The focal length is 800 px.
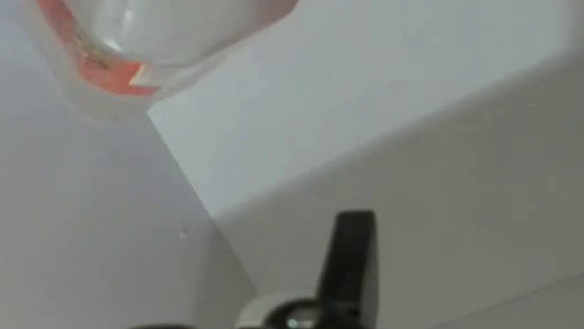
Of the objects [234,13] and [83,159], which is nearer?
[234,13]

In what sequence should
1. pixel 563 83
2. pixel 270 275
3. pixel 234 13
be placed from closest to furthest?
pixel 234 13, pixel 563 83, pixel 270 275

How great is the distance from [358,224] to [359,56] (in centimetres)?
31.1

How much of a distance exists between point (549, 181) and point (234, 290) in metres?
0.207

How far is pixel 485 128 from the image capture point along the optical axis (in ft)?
1.440

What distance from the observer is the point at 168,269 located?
0.479m

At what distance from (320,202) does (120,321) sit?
13.1cm

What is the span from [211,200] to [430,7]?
0.188 meters

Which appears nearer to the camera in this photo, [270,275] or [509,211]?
[509,211]

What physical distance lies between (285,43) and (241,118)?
2.22 inches

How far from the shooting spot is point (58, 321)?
408 millimetres

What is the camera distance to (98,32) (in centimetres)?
24.6

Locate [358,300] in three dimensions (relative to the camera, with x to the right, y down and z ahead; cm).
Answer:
(1.0, 2.1, 12.6)

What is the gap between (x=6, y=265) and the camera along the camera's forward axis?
39.9 cm

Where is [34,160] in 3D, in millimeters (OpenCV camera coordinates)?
(-126, -2, 435)

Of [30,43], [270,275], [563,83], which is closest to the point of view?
[563,83]

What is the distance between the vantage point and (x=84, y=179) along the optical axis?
45.6 cm

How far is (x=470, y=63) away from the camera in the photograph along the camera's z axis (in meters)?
0.429

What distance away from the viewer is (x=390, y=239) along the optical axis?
0.486 meters

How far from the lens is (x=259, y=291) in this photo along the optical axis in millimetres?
534

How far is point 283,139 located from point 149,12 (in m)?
0.249

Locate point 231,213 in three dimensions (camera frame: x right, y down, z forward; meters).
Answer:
(-0.036, 0.031, 0.518)

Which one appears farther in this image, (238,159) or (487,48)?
(238,159)
